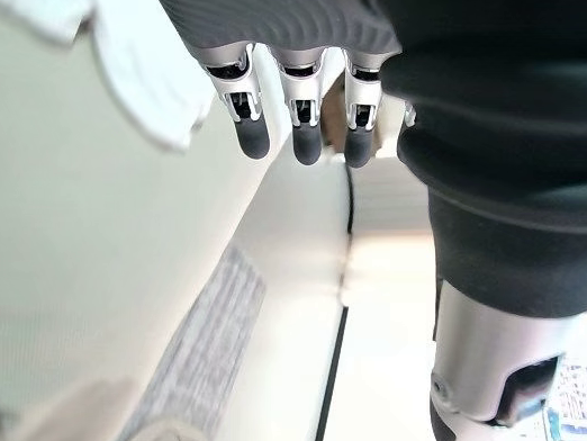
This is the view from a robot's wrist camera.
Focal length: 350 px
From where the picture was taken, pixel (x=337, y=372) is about 2.147 m away.
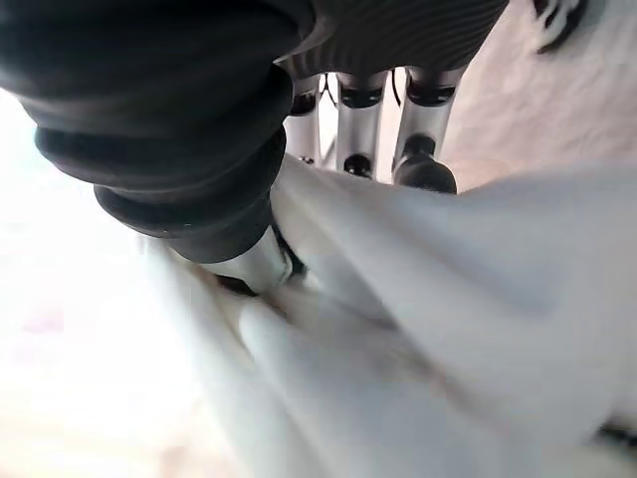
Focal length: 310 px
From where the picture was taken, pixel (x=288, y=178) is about 0.075 m away.
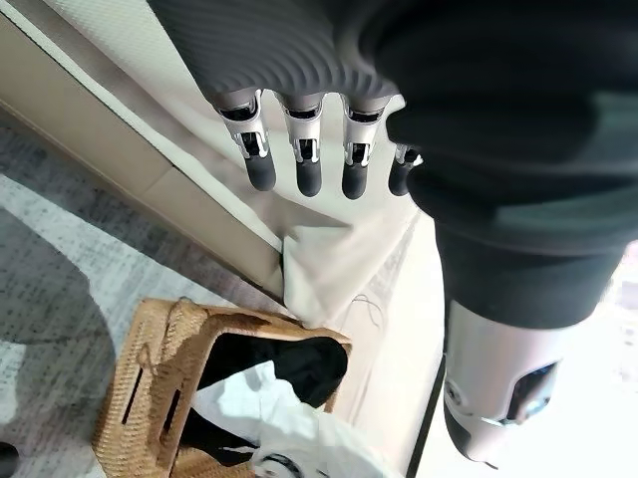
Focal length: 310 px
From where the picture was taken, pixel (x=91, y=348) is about 0.489 m away.
